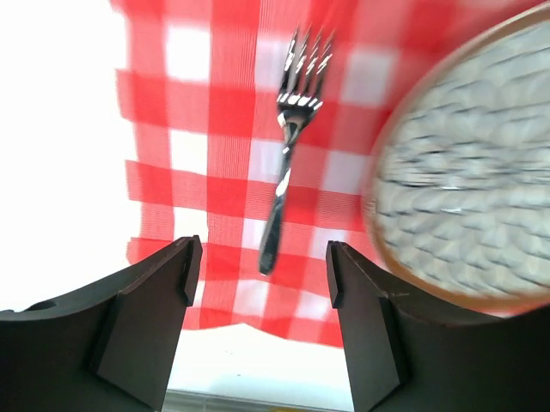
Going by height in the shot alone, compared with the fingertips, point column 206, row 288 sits lower.
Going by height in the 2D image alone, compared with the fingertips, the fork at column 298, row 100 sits higher.
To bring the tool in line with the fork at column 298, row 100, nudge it right.
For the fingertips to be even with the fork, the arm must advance 11 centimetres.
